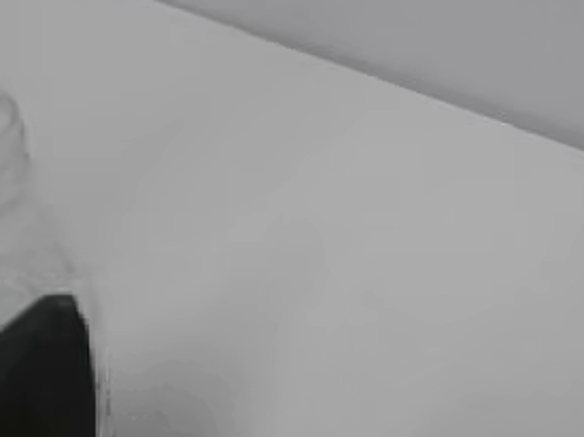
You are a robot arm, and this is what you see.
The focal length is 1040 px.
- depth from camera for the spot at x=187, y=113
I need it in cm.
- It's 52.9 centimetres away.
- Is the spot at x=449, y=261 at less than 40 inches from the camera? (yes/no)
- yes
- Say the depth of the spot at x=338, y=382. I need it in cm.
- 39.9 centimetres.
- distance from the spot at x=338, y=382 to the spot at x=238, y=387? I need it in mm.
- I get 37 millimetres.
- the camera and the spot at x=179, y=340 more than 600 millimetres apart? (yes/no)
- no
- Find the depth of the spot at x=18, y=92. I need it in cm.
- That's 53.6 centimetres.
